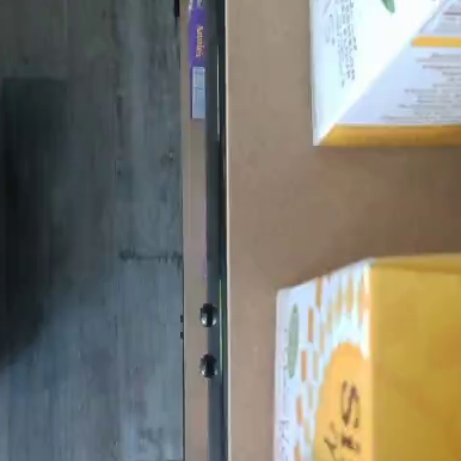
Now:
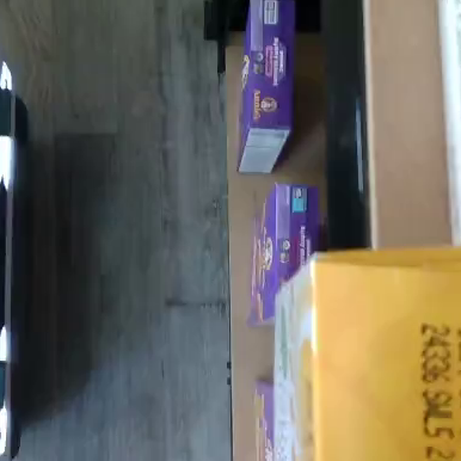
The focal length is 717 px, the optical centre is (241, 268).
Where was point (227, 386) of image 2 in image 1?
[180, 340]
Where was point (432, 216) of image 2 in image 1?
[292, 112]
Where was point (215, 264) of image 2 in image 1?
[170, 216]
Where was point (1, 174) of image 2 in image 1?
out of view
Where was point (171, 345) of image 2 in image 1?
[124, 299]
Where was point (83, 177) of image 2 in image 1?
[32, 124]
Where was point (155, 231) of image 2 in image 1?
[108, 181]
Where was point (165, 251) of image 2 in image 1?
[118, 202]
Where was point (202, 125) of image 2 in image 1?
[157, 71]
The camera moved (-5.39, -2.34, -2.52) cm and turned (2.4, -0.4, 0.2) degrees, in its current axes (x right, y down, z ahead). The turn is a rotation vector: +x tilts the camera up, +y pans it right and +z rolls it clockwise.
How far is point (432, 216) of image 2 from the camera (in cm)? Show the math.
In image 1: (292, 112)
Lens distortion: small
Without the rotation = (292, 112) rotated by (-2.4, 0.4, -0.2) degrees = (296, 143)
Disparity in x = 296 - 432 = -136 px
Pixels from centre = 296 - 241 = 55 px
Depth = (focal length * move right - pixels from centre * move ahead) / disparity = (717 * (-5.39) - 55 * (-2.52)) / (-136) = (-3864.63 - (-138.6)) / (-136) = -3726.03 / (-136) = 27.4 cm
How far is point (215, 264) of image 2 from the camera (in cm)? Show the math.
In image 1: (170, 216)
Lens distortion: small
Without the rotation = (170, 216) rotated by (-2.4, 0.4, -0.2) degrees = (175, 246)
Disparity in x = 175 - 215 = -40 px
Pixels from centre = 175 - 241 = -66 px
Depth = (focal length * move right - pixels from centre * move ahead) / disparity = (717 * (-5.39) - (-66) * (-2.52)) / (-40) = (-3864.63 - 166.32) / (-40) = -4030.95 / (-40) = 100.8 cm
